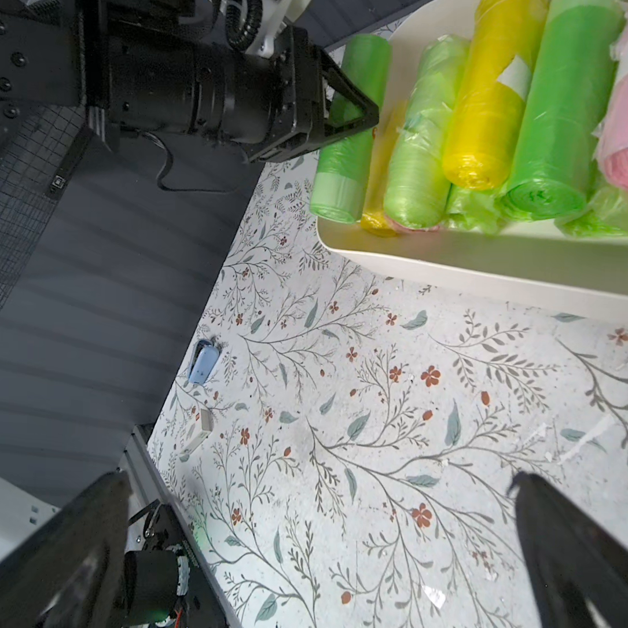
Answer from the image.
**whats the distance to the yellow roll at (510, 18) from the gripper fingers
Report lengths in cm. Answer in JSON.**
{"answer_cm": 32.0}

